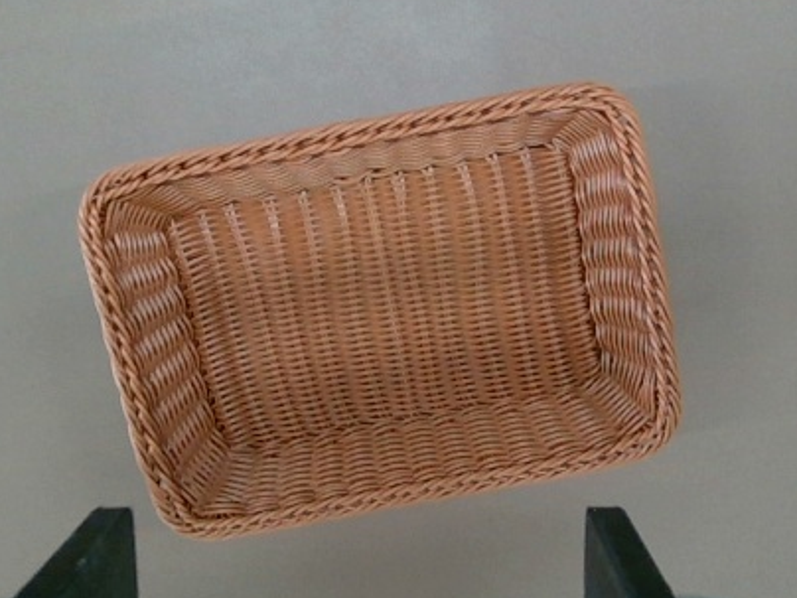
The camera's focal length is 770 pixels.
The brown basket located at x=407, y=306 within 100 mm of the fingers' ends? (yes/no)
no
